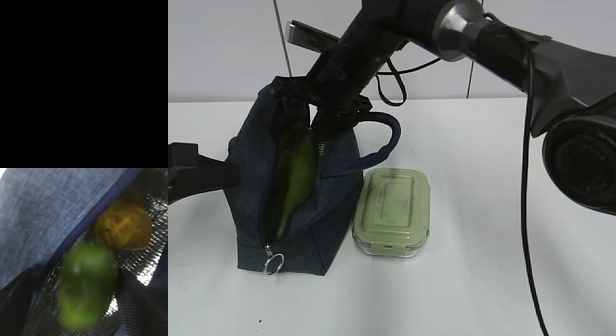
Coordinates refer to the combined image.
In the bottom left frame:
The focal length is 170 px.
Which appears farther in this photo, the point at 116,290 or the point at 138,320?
the point at 116,290

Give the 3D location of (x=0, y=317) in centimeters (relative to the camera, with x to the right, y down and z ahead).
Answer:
(-3.7, 2.9, 7.6)

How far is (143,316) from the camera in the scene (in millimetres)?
88

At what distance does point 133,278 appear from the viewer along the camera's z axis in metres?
0.105

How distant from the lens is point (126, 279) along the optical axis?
0.107 metres

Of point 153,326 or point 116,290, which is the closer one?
point 153,326

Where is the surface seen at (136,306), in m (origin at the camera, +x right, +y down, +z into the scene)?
(0.028, 0.029, 0.096)

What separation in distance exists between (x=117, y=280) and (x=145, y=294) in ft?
0.124

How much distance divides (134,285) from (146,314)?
17mm

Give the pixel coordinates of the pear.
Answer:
(123, 226)

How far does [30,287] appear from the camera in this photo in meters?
0.117

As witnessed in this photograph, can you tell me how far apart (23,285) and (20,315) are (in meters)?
0.017

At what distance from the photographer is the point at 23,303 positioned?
0.345 ft

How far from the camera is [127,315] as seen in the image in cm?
10.9

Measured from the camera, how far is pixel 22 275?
10.6 cm

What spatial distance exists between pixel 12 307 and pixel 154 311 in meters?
0.069

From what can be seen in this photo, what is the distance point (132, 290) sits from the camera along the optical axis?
0.100 m
